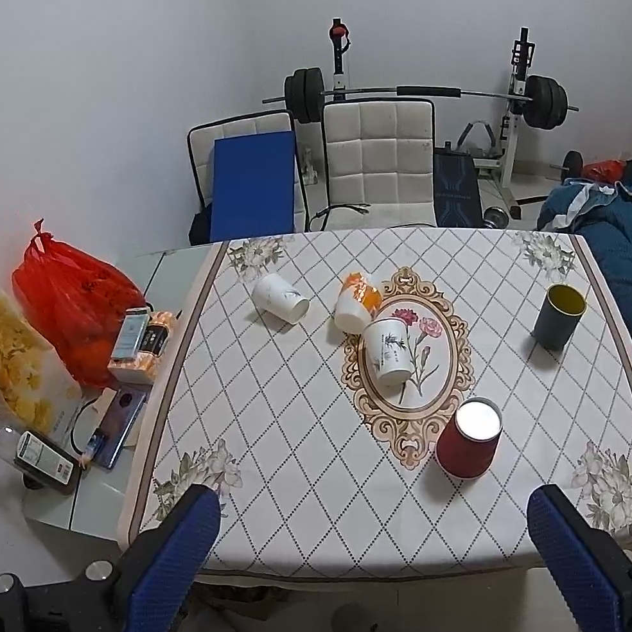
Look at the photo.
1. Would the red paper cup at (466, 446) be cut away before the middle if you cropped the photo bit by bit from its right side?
yes
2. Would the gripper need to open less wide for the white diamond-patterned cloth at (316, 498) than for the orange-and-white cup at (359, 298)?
no
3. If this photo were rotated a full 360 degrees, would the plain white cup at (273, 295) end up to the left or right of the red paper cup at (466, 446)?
left
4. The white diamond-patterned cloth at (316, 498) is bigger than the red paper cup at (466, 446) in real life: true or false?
true
